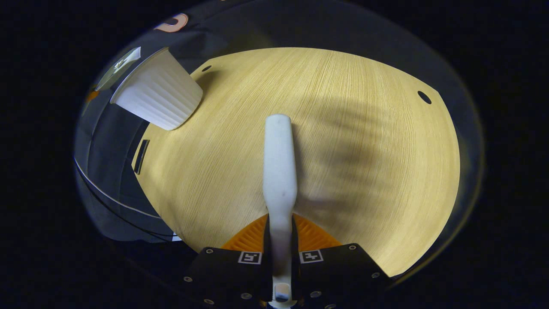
the spot at pixel <254, 213> camera depth (metres): 0.166
the spot at pixel <213, 88> camera depth (metres): 0.270
farther from lens, the spot at pixel <221, 143> or the spot at pixel <367, 185>: spot at pixel <221, 143>
the spot at pixel <318, 176> distance from viewpoint (metres): 0.163
measured depth of the spot at pixel <375, 88> (metres): 0.176
depth to the spot at pixel <329, 87> (metres): 0.196
line length the spot at pixel <213, 88> to the spot at pixel <367, 185> (metres): 0.373
